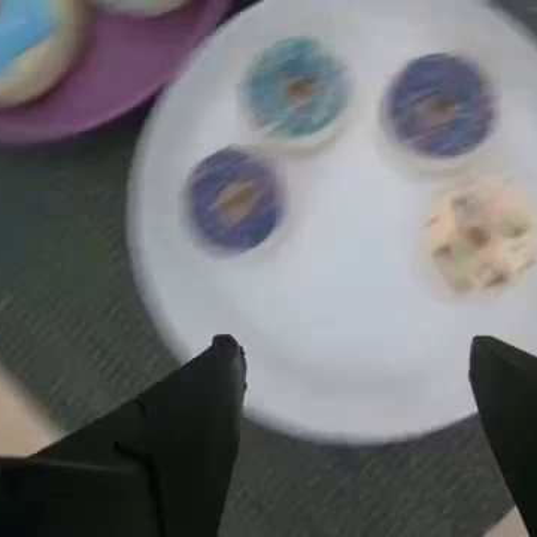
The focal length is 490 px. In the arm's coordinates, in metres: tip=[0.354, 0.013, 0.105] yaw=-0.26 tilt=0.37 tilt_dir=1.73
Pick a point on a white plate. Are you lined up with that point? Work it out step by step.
White plate: pixel (342, 336)
Spot straight below the gripper: (376, 310)
Error right in the image: about -0.016 m
Error up in the image: about -0.013 m
Image right, in the arm's axes = (cos(yaw), sin(yaw)) = (cos(-0.26), sin(-0.26)) = (0.966, -0.257)
Image up, in the arm's axes = (-sin(yaw), cos(yaw)) = (0.257, 0.966)
Move = error right * image right + error up * image up = -0.016 * (0.966, -0.257) + (-0.013) * (0.257, 0.966) = (-0.019, -0.008) m
Goal = tip + move = (0.354, 0.013) + (-0.019, -0.008) = (0.335, 0.005) m
Length of the move = sqrt((-0.019)^2 + (-0.008)^2) = 0.021 m
Lined up (within 0.02 m)? 0.021 >= 0.02, so no
